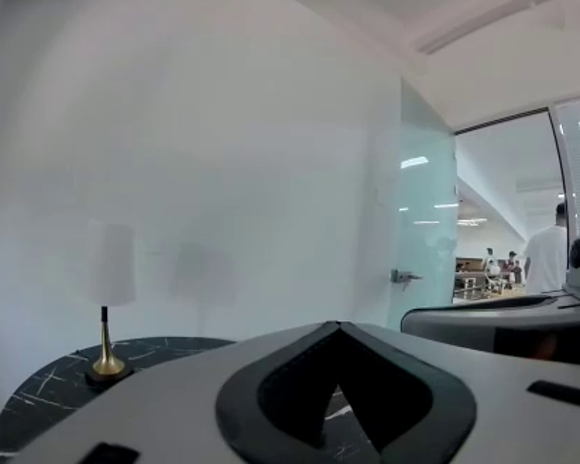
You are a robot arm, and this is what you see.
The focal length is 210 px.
> How far does the spot at pixel (455, 157) lie from the point of view of this shot? No need to be exact. Tell me briefly.
Depth: 145 cm.
> Would you say the spot at pixel (421, 196) lies more than 200 cm from where the camera is?
no
> What's the camera's distance to the spot at pixel (220, 43)? No need to be exact. Tell me briefly.
I'd say 77 cm.
> What depth does the camera see the spot at pixel (323, 86) at? No need to be exact. Tell me briefly.
Its depth is about 99 cm.
